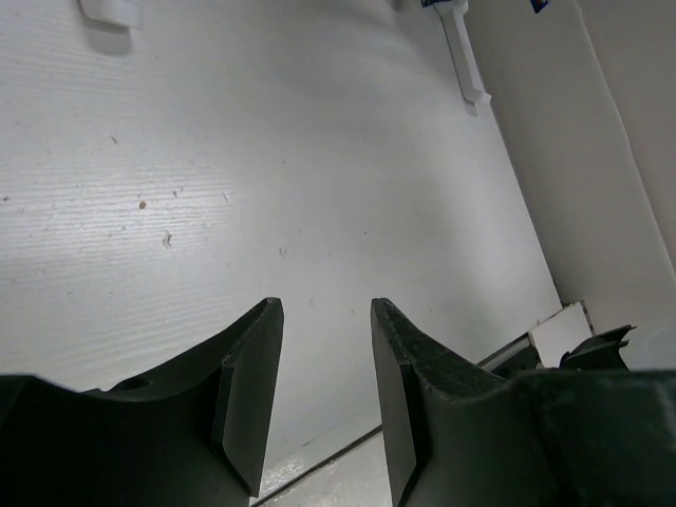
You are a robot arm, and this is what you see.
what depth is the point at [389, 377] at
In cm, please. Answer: 9.4 cm
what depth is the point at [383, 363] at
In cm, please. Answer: 10.4 cm
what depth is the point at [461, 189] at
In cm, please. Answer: 53.2 cm
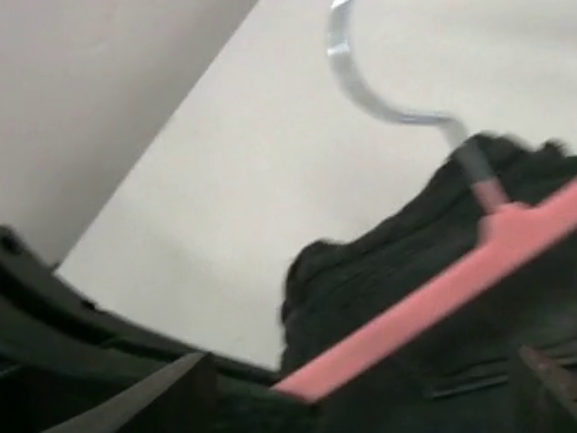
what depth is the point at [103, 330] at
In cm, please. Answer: 19.1 cm
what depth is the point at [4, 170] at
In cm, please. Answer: 75.7 cm
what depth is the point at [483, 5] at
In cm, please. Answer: 50.7 cm
